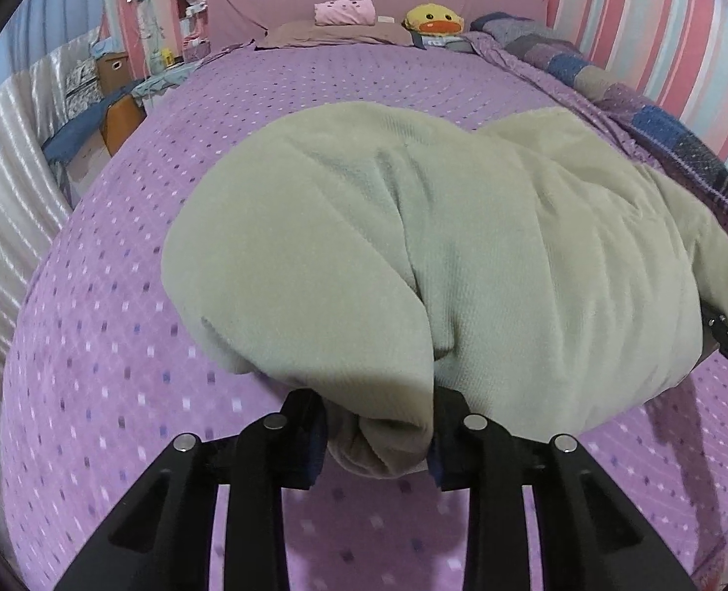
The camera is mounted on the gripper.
[INFO] the spot at [319, 523] or the spot at [127, 420] farther away: spot at [127, 420]
[INFO] the spot at [256, 351] or the spot at [137, 251] farther away: spot at [137, 251]
[INFO] the spot at [451, 293] or the spot at [284, 68] farther away: spot at [284, 68]
[INFO] real distance the spot at [137, 251] to the spot at [225, 405] (centimetres): 24.8
